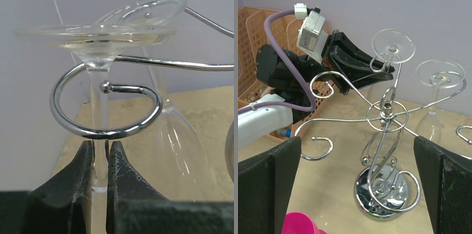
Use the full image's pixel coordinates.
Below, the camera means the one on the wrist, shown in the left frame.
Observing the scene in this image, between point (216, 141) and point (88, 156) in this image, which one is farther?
point (216, 141)

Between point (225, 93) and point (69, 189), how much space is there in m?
0.670

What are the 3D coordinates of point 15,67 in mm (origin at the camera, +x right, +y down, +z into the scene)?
(-196, -96, 485)

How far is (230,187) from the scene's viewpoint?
1.429 feet

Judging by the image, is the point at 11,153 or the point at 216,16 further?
the point at 216,16

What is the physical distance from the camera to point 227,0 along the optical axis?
0.617 m

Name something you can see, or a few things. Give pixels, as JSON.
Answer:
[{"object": "inverted wine glass", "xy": [96, 34]}]

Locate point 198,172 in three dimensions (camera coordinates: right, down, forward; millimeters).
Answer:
(153, 104, 477)

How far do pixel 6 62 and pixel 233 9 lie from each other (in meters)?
0.555

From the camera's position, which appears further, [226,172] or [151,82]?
[151,82]

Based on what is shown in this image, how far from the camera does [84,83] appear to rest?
2.644 ft

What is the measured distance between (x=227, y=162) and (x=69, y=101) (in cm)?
56.5

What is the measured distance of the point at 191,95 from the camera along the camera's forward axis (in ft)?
2.276

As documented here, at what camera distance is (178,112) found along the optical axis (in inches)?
25.33

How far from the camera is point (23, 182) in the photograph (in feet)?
1.533

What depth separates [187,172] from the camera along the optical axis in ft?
1.572

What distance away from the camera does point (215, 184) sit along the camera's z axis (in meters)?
0.447

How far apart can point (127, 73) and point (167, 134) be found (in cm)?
28.3
